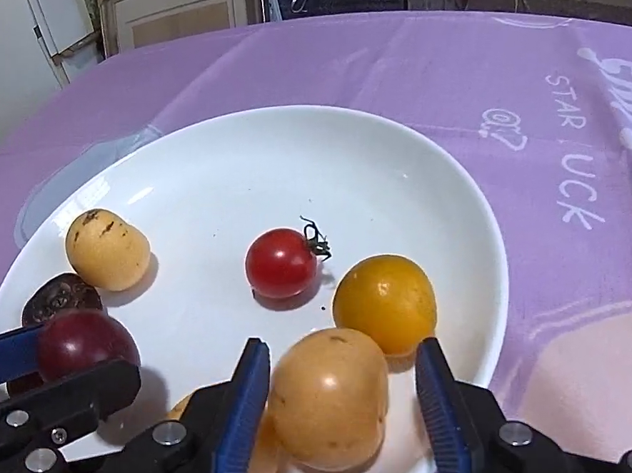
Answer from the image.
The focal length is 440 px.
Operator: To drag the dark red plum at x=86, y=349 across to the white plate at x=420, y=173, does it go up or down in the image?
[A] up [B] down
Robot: [A] up
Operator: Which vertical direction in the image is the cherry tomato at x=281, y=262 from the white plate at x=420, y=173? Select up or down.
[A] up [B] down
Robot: [B] down
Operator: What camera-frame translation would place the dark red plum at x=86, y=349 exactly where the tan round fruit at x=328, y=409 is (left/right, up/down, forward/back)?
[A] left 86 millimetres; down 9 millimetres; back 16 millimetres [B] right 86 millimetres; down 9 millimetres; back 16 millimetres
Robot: [B] right 86 millimetres; down 9 millimetres; back 16 millimetres
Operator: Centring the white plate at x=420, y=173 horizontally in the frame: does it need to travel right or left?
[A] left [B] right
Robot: [A] left
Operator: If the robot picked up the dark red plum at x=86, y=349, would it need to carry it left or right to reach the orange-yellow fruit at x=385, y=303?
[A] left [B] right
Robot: [B] right
